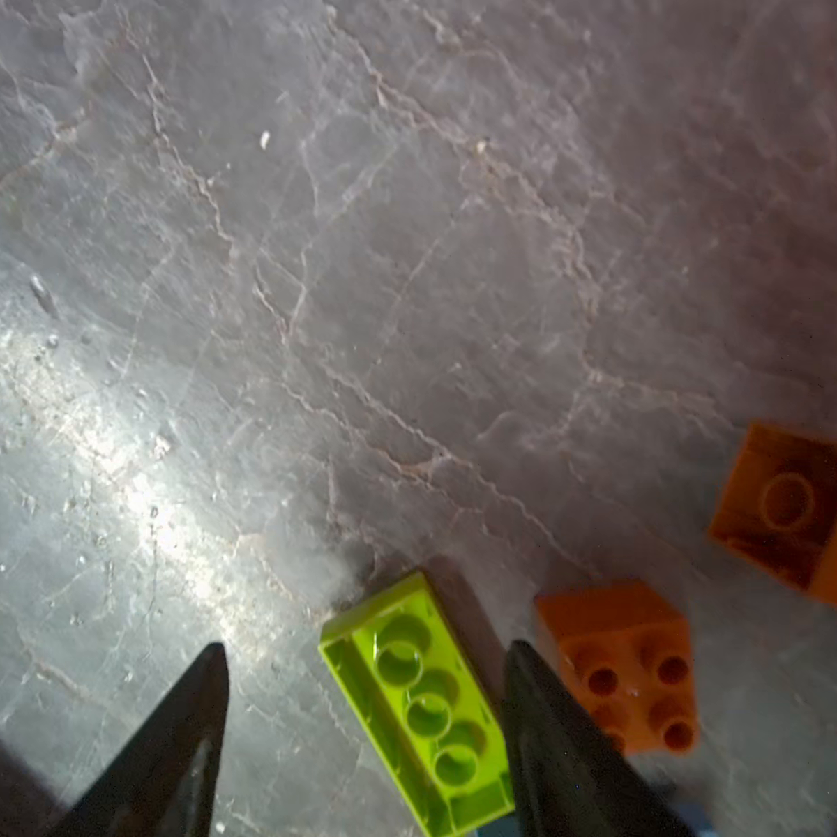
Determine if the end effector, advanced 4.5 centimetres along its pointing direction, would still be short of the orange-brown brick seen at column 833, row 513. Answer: No
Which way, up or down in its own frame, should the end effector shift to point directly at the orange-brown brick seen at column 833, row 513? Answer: Move up.
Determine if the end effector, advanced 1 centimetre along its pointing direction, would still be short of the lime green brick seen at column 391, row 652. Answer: Yes
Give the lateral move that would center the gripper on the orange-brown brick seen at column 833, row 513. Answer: That's 0.106 metres to the right.
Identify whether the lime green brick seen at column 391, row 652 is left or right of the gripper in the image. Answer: Right.
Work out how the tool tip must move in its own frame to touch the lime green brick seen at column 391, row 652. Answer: It's 0.010 metres to the right, 0.025 metres down and 0.023 metres forward.
